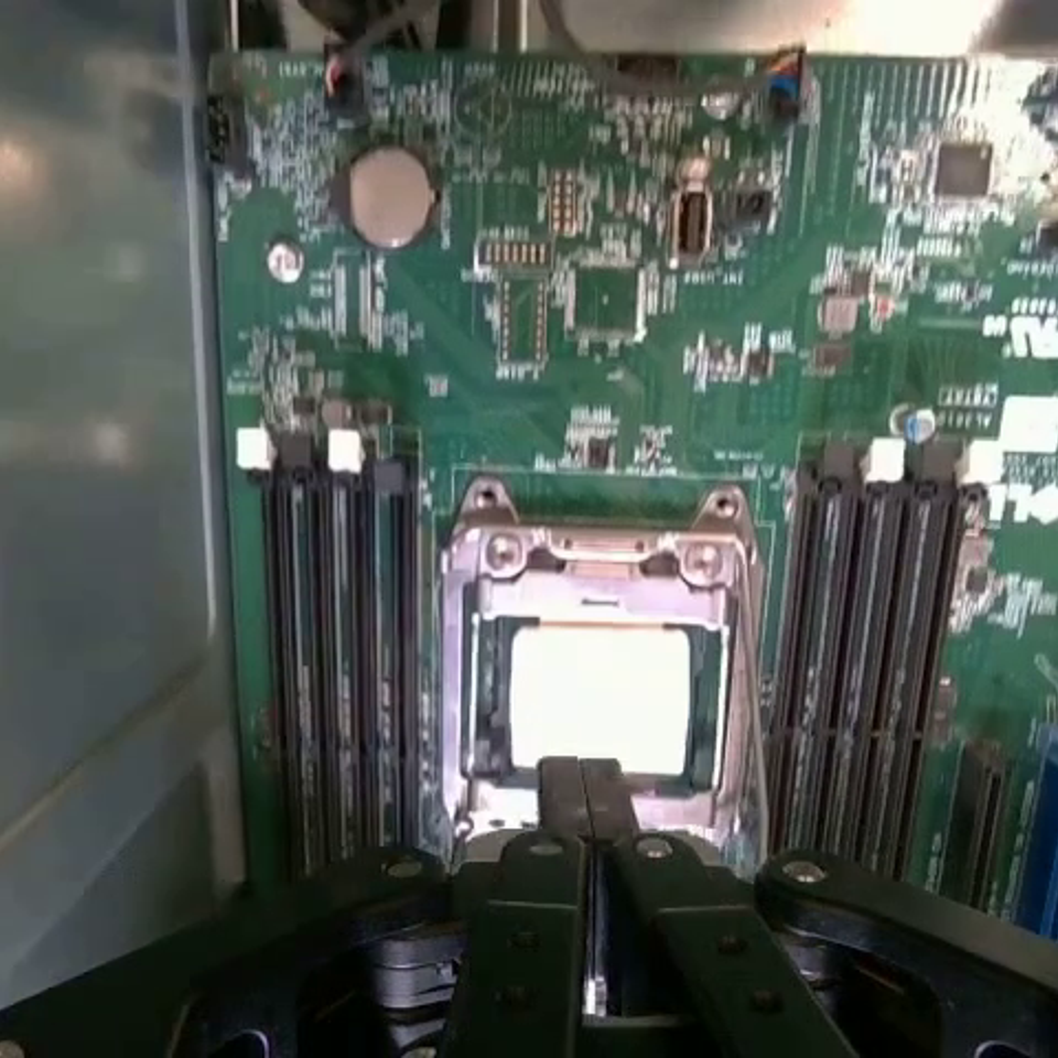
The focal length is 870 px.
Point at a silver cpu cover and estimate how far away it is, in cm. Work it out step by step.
Position in the image: (598, 640)
Edges: (441, 666), (756, 675)
Span in pixels = √((756 − 441)² + (675 − 666)²) = 315 px
True span ≈ 7.6 cm
Depth = focal length × true span ÷ span in pixels = 870 × 7.6 ÷ 315 = 21.0 cm
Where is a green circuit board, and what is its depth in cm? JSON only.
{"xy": [895, 281], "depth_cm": 18.7}
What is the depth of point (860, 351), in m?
0.19
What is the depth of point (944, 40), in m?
0.19
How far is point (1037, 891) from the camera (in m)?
0.21
